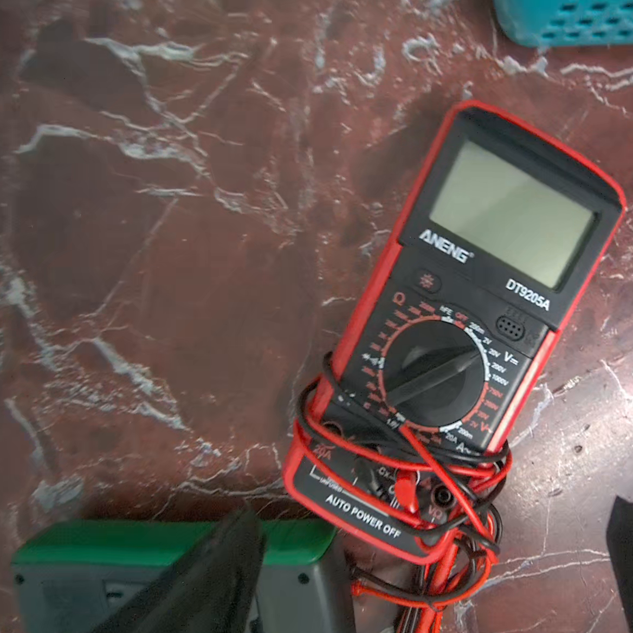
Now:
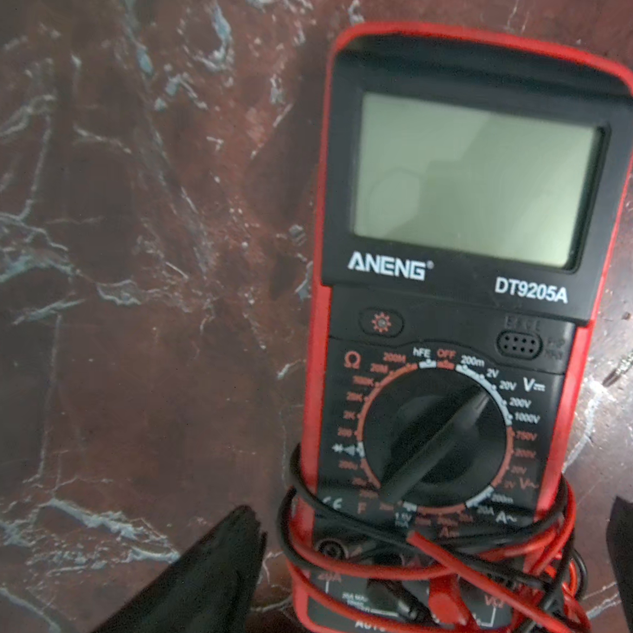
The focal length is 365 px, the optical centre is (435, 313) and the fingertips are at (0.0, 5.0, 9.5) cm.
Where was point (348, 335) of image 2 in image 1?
[402, 281]
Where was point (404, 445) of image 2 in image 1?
[412, 369]
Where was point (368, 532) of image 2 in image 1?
[367, 423]
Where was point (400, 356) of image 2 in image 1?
[431, 307]
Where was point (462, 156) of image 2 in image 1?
[507, 197]
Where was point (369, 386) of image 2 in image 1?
[403, 320]
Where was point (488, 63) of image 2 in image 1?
[541, 151]
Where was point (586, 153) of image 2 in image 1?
[583, 225]
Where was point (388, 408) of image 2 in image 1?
[410, 340]
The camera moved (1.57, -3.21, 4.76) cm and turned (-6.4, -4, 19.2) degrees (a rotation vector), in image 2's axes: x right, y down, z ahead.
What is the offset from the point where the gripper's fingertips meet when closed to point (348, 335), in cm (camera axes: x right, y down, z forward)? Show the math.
In image 1: (402, 281)
Lens distortion: small
With the camera's turn undone = (402, 281) rotated by (6.4, 4, -19.2) degrees = (411, 249)
Shift in y = 249 - 335 = -86 px
Pixels from centre = 249 - 313 = -64 px
Depth = (focal length · move down - pixels from centre · move ahead) / shift = (365 · (-3.21) - (-64) · 4.76) / (-86) = (-1171.65 - (-304.64)) / (-86) = -867.01 / (-86) = 10.1 cm
Right of the camera = (x - centre x) · depth / focal length = (348 - 435) · 10.1 / 365 = -2.4 cm
Down from the camera = (y - centre y) · depth / focal length = (335 - 313) · 10.1 / 365 = 0.6 cm
From the fingertips = (right, down, depth) - fingertips = (-2.4, 0.6, 10.1) - (0.0, 5.0, 9.5) = (-2.4, -4.4, 0.6) cm
If I closed now, would that point be between the fingertips? no
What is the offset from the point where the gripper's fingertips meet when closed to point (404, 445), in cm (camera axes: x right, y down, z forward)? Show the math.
In image 1: (412, 369)
Lens distortion: small
With the camera's turn undone = (412, 369) rotated by (6.4, 4, -19.2) degrees = (450, 329)
Shift in y = 329 - 445 = -116 px
Pixels from centre = 329 - 313 = 16 px
Depth = (focal length · move down - pixels from centre · move ahead) / shift = (365 · (-3.21) - 16 · 4.76) / (-116) = (-1171.65 - 76.16) / (-116) = -1247.81 / (-116) = 10.8 cm
Right of the camera ≈ -0.9 cm
Down from the camera ≈ 3.7 cm
From the fingertips = (right, down, depth) - fingertips = (-0.9, 3.7, 10.8) - (0.0, 5.0, 9.5) = (-0.9, -1.3, 1.3) cm
If I closed now, would that point be between the fingertips? no
